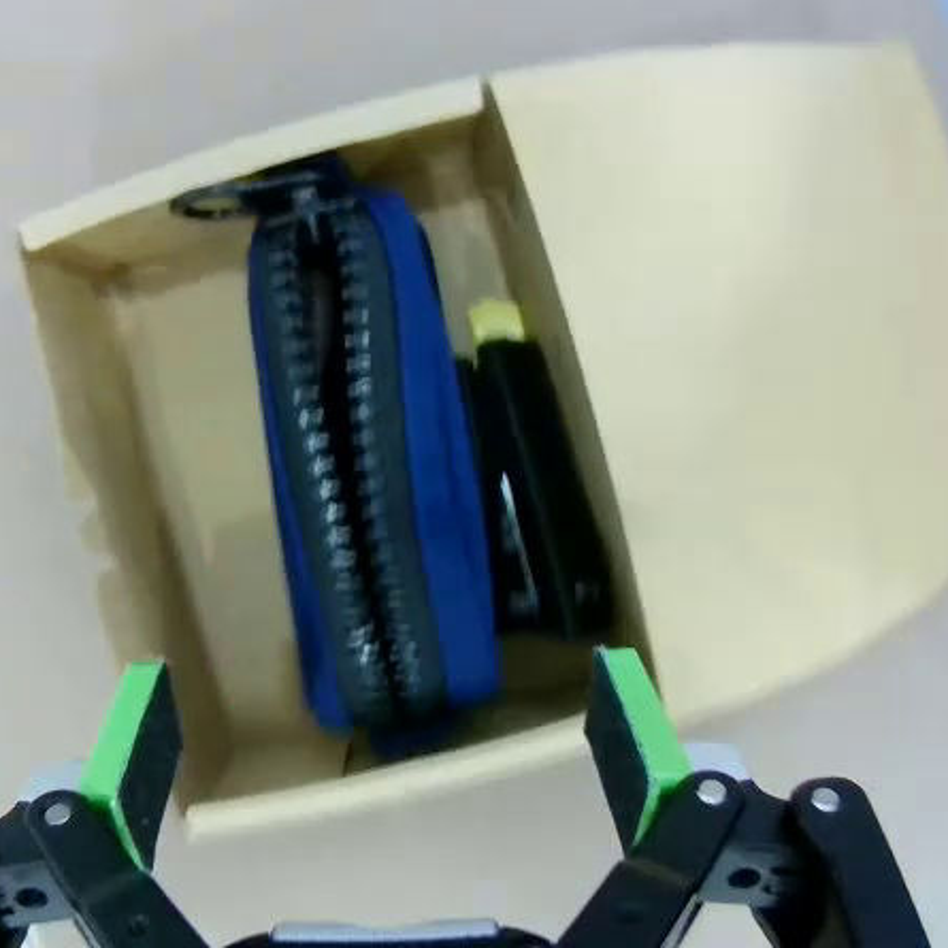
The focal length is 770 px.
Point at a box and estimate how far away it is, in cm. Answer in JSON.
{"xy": [727, 235], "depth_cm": 24.7}
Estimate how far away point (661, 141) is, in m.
0.247
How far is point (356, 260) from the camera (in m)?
0.246
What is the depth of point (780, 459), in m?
0.249
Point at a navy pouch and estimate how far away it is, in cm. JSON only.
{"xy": [363, 410], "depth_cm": 24.2}
